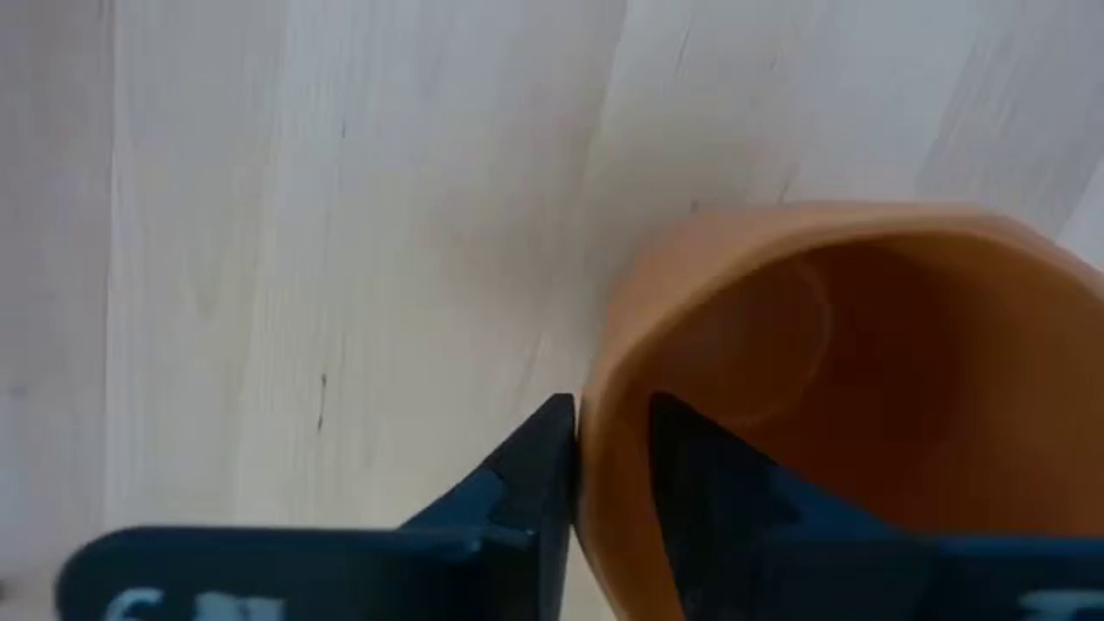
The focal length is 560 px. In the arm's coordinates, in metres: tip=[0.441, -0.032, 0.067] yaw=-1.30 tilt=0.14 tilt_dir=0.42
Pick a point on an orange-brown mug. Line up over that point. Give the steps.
Orange-brown mug: at (830, 414)
Spot straight below the gripper: (608, 413)
Offset right in the picture ≈ 0.069 m
Offset up in the picture ≈ -0.021 m
Picture right, in the arm's axes = (cos(yaw), sin(yaw)) = (cos(-1.30), sin(-1.30)) = (0.267, -0.964)
Picture up, in the arm's axes = (-sin(yaw), cos(yaw)) = (0.964, 0.267)
Move = offset right × picture right + offset up × picture up = 0.069 × (0.267, -0.964) + (-0.021) × (0.964, 0.267) = (-0.002, -0.072) m
Goal = tip + move = (0.441, -0.032) + (-0.002, -0.072) = (0.439, -0.104) m
Distance to move = √((-0.002)² + (-0.072)²) = 0.072 m
Already lined up (within 0.02 m)? 0.072 ≥ 0.02, so no
